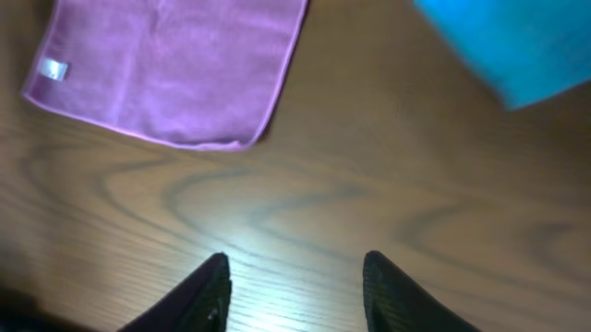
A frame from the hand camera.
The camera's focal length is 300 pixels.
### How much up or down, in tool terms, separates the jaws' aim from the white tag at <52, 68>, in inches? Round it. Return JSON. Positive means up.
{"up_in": 1}

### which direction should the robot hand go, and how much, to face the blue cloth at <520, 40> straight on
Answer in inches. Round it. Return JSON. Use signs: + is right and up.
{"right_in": 7, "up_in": 2}

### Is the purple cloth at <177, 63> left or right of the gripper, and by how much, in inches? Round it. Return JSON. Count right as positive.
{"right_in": -5}

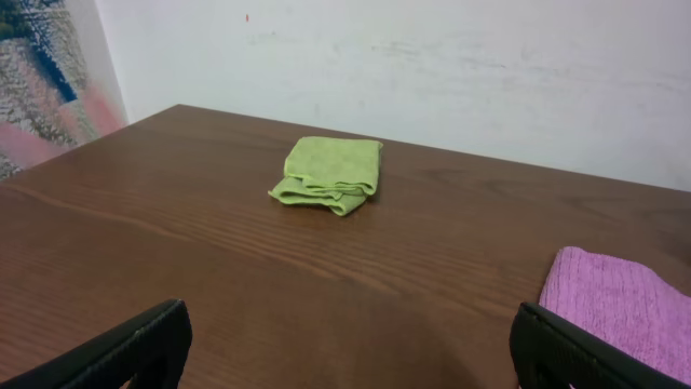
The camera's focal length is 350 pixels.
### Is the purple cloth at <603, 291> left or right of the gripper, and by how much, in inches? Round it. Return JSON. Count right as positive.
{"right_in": 10}

